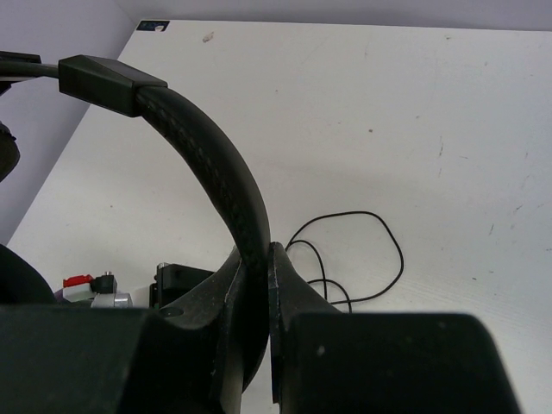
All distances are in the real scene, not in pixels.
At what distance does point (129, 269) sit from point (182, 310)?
606mm

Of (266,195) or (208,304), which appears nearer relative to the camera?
(208,304)

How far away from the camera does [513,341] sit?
388 mm

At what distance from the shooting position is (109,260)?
648 millimetres

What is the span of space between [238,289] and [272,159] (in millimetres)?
516

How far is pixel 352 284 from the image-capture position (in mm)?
475

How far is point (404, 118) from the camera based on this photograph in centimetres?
53.5

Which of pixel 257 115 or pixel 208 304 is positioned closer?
pixel 208 304

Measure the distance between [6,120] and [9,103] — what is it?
1.52 inches

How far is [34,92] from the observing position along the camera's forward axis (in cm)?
77.2

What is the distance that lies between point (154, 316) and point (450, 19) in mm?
688

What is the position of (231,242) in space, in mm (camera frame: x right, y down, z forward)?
(-75, 51, 567)

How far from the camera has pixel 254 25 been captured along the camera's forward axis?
738 mm

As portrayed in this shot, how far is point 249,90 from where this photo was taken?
67.4cm

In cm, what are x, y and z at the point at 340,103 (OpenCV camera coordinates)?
(11.2, -19.0, 58.8)

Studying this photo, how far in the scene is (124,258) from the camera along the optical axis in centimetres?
63.6

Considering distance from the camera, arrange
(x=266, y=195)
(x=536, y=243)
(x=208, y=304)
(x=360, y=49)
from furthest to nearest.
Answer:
(x=360, y=49)
(x=266, y=195)
(x=536, y=243)
(x=208, y=304)

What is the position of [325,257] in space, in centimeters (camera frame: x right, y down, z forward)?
(7.3, 6.7, 50.2)

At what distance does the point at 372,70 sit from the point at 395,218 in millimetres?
278

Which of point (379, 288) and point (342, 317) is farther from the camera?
point (379, 288)

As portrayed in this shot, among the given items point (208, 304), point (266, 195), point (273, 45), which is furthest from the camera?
point (273, 45)

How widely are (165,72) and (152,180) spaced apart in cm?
28.6

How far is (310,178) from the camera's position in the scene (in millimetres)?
557
